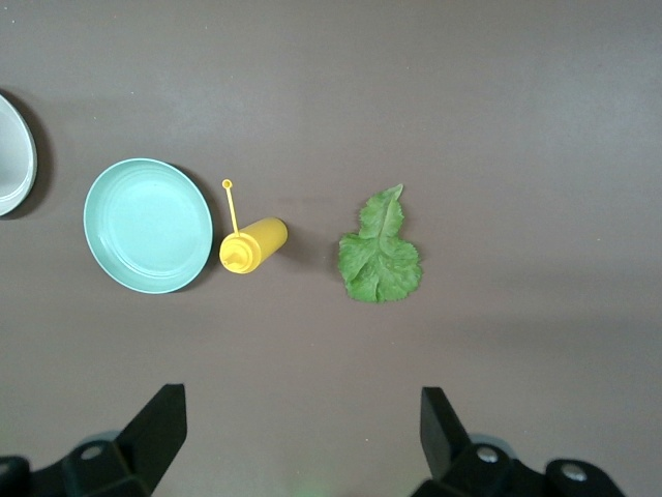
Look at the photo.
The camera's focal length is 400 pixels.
<question>Estimate the real-world distance between point x=292, y=188 and point x=634, y=243.</question>
<answer>Around 46.9 cm.</answer>
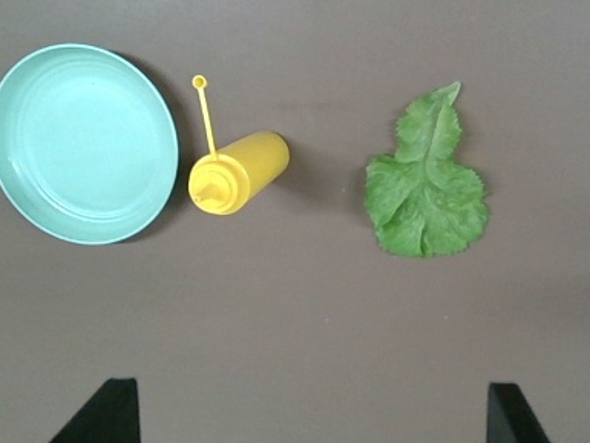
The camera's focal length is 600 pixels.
<question>Estimate the real-world distance between point x=529, y=121 and point x=141, y=292.</question>
<answer>Around 43.4 cm.</answer>
